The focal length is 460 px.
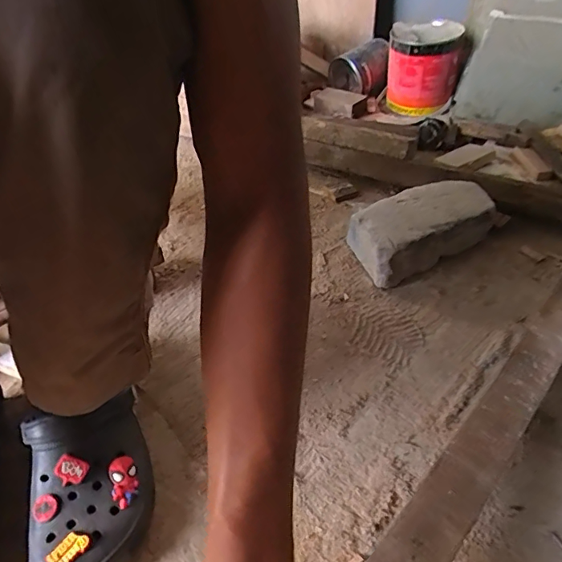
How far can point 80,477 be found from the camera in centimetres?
40.5

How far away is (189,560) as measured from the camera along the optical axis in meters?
0.405

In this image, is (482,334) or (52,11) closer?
(52,11)

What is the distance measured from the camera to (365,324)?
0.596m

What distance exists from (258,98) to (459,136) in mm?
818

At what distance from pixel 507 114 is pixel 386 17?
372 millimetres

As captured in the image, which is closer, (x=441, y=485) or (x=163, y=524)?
(x=441, y=485)

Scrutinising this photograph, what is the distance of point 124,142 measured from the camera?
7.61 inches

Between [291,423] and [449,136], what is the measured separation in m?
0.798

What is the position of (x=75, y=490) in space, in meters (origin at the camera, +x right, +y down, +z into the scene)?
(-0.179, 0.183, 0.401)

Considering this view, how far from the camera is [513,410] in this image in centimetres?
41.2

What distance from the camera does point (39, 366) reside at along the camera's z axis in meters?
0.315

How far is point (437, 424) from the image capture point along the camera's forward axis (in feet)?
1.608

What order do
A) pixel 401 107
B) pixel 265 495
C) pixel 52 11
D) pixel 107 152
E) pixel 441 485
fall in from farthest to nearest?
pixel 401 107 → pixel 441 485 → pixel 265 495 → pixel 107 152 → pixel 52 11

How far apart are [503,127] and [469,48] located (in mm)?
228

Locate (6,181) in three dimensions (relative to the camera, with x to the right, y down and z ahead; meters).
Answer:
(-0.122, -0.045, 0.206)

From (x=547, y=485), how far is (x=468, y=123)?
74.2 centimetres

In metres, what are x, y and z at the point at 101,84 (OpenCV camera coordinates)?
(-0.067, -0.073, 0.172)

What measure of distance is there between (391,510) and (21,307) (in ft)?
1.182

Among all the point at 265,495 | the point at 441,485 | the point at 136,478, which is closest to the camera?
the point at 265,495

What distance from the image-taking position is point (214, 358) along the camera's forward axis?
0.285 m

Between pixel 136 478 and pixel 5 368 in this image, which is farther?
pixel 5 368

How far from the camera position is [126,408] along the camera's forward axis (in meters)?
0.472
